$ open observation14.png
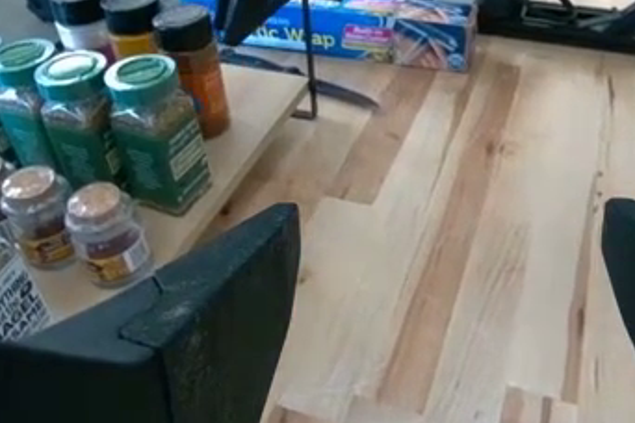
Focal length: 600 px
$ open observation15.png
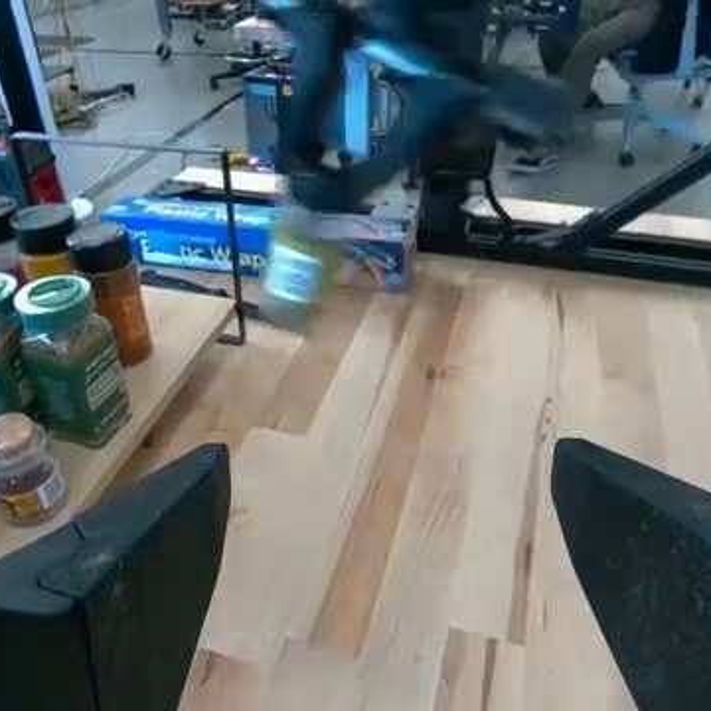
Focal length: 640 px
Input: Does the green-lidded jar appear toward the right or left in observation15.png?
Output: left
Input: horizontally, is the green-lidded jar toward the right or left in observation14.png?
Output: left
